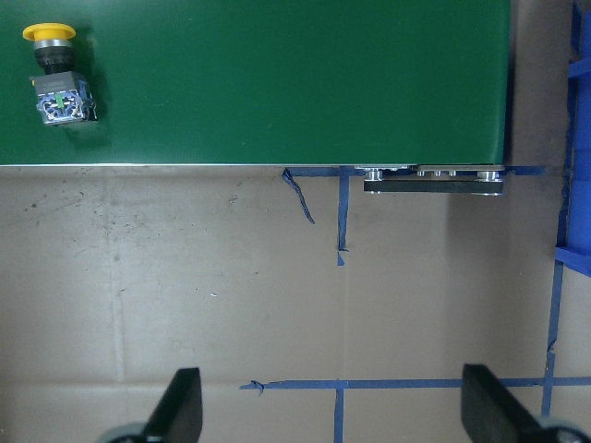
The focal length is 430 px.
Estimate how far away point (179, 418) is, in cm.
12.0
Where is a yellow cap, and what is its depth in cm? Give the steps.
Pixel: (42, 31)
Endpoints: (22, 33), (74, 30)
Apparent span = √((74 - 22)² + (33 - 30)²) = 52 px
True span ≈ 4.1 cm
Depth = focal length · true span / apparent span = 430 · 4.1 / 52 = 33.9 cm
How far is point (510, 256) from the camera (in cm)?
46.8
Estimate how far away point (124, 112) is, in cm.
37.6
